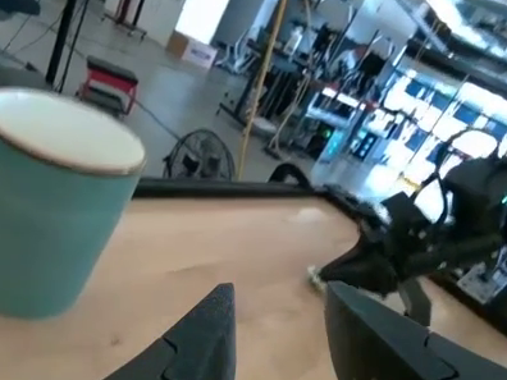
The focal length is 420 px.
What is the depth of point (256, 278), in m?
0.446
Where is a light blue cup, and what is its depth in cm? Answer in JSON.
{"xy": [49, 156], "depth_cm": 20.9}
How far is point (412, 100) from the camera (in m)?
4.208
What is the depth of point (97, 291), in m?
0.320
